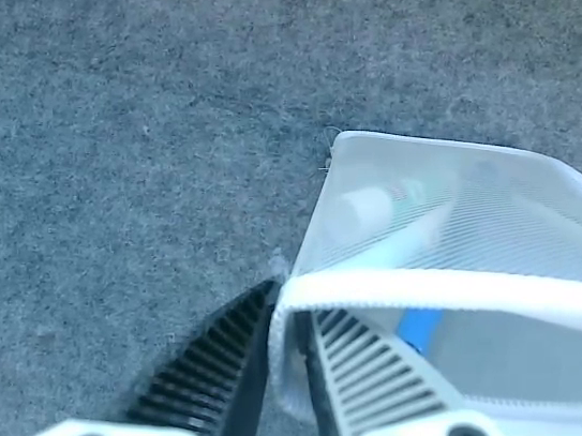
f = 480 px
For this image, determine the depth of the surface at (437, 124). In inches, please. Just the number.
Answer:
10.7
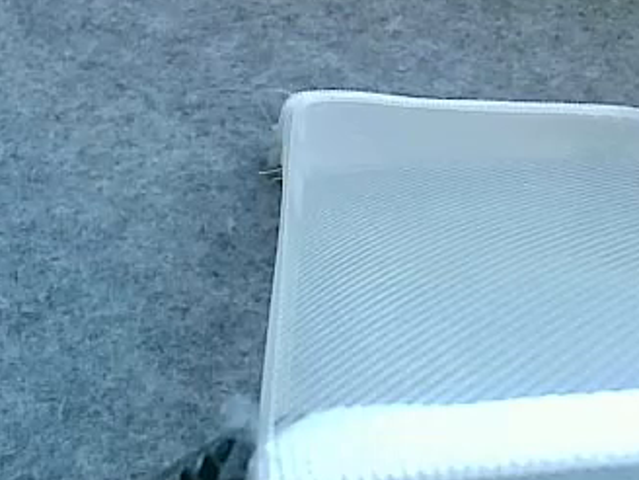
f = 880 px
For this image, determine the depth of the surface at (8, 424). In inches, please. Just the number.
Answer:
9.2
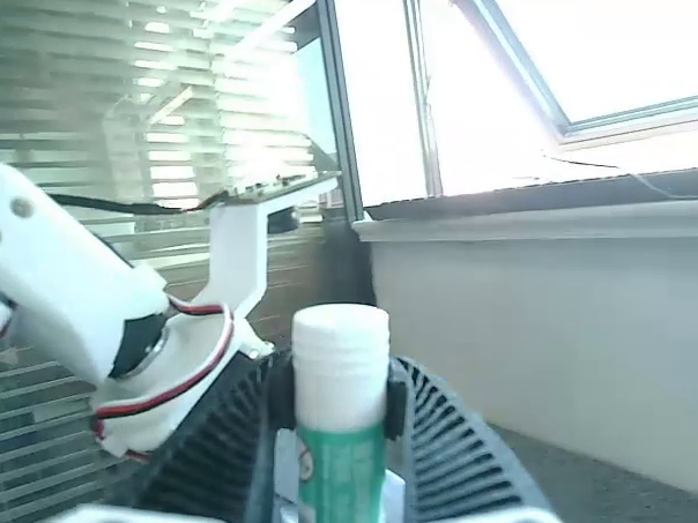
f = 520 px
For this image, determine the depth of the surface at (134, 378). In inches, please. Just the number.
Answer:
6.4
